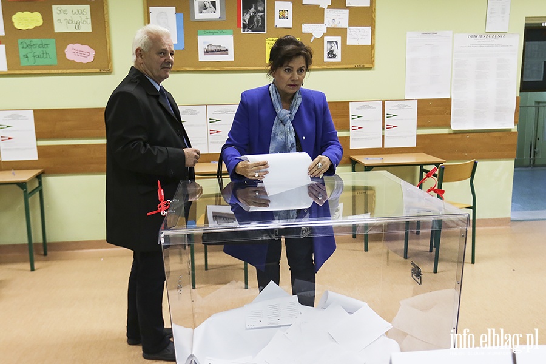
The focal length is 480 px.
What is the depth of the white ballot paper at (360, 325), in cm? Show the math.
Endpoints: (338, 344), (379, 315)
True size: about 12.3 cm
Size in pixels = sqrt((379 - 338)^2 + (344 - 315)^2) = 50 px
Distance from the camera = focal length * true size / size in pixels = 480 * 12.3 / 50 = 118.1 cm
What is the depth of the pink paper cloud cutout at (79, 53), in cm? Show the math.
Endpoints: (64, 50), (94, 56)
True size: about 24.1 cm
Size in pixels = sqrt((94 - 64)^2 + (56 - 50)^2) = 31 px
Distance from the camera = focal length * true size / size in pixels = 480 * 24.1 / 31 = 373.2 cm
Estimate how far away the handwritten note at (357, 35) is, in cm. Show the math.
Endpoints: (346, 36), (371, 36)
True size: about 21.0 cm
Size in pixels = 371 - 346 = 25 px
Distance from the camera = focal length * true size / size in pixels = 480 * 21.0 / 25 = 403.2 cm
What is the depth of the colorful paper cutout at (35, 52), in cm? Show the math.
Endpoints: (18, 52), (56, 52)
True size: about 29.7 cm
Size in pixels = 56 - 18 = 38 px
Distance from the camera = focal length * true size / size in pixels = 480 * 29.7 / 38 = 375.2 cm
